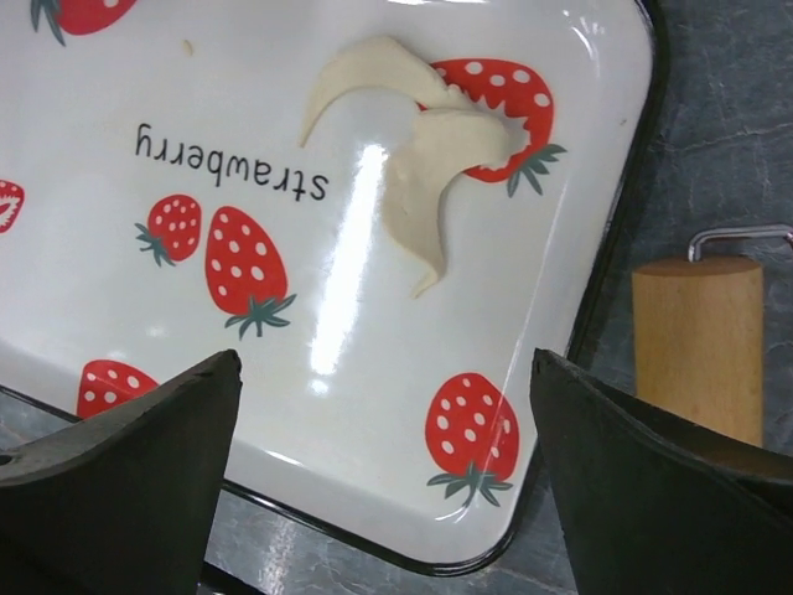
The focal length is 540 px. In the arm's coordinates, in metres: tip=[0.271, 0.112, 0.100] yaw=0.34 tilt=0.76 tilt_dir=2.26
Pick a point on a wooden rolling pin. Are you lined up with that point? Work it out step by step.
Wooden rolling pin: at (695, 298)
Spot straight below the gripper: (451, 302)
Error right in the picture ≈ 0.087 m
Error up in the picture ≈ 0.013 m
Picture right, in the arm's axes = (cos(yaw), sin(yaw)) = (cos(0.34), sin(0.34)) = (0.943, 0.333)
Picture up, in the arm's axes = (-sin(yaw), cos(yaw)) = (-0.333, 0.943)
Move = error right * picture right + error up * picture up = 0.087 * (0.943, 0.333) + 0.013 * (-0.333, 0.943) = (0.078, 0.041) m
Target = tip + move = (0.271, 0.112) + (0.078, 0.041) = (0.349, 0.153) m
Length of the move = sqrt(0.078^2 + 0.041^2) = 0.088 m
Lined up (within 0.02 m)? 0.088 >= 0.02, so no
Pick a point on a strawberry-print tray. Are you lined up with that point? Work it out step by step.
Strawberry-print tray: at (162, 238)
Spot straight below the gripper: (451, 302)
Error right in the picture ≈ -0.152 m
Error up in the picture ≈ 0.024 m
Picture right, in the arm's axes = (cos(yaw), sin(yaw)) = (cos(0.34), sin(0.34)) = (0.943, 0.333)
Picture up, in the arm's axes = (-sin(yaw), cos(yaw)) = (-0.333, 0.943)
Move = error right * picture right + error up * picture up = -0.152 * (0.943, 0.333) + 0.024 * (-0.333, 0.943) = (-0.151, -0.028) m
Target = tip + move = (0.271, 0.112) + (-0.151, -0.028) = (0.120, 0.084) m
Length of the move = sqrt((-0.151)^2 + (-0.028)^2) = 0.154 m
Lined up (within 0.02 m)? 0.154 >= 0.02, so no
